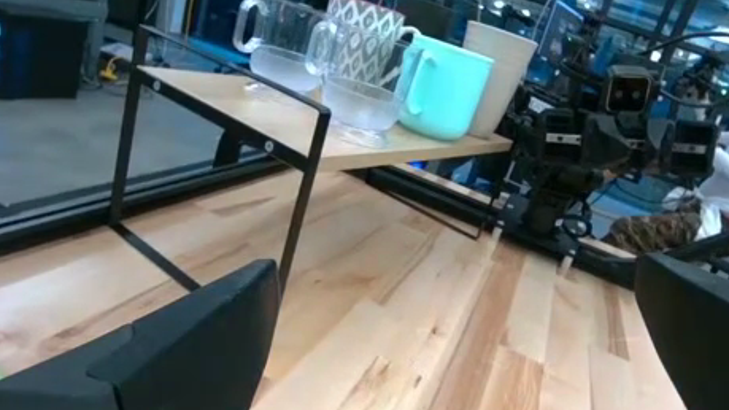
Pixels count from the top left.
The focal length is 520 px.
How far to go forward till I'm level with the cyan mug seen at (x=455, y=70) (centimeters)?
Roughly 40.5 cm ahead of the tips.
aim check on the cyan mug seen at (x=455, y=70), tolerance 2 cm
Nope.
